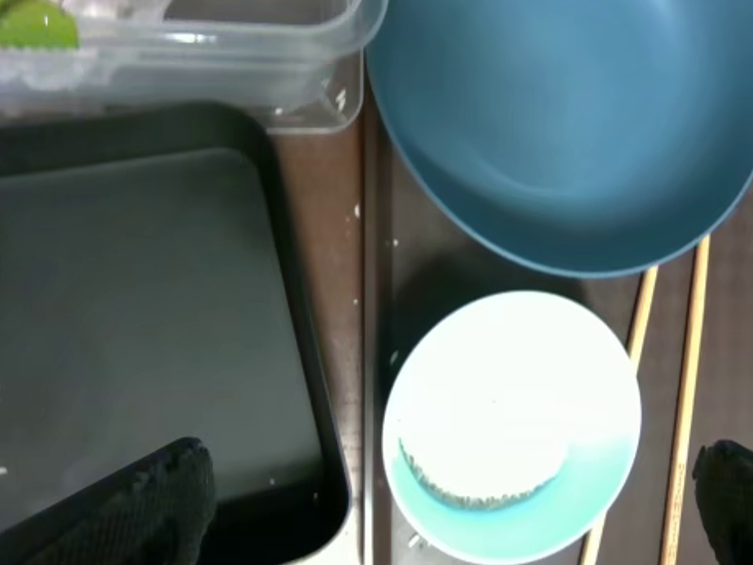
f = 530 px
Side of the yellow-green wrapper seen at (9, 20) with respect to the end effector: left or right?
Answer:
Easy: left.
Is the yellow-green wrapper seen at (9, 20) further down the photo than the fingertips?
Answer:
No.
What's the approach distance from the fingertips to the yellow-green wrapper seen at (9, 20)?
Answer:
Something like 68 millimetres.
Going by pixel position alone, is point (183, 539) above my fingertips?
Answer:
No.
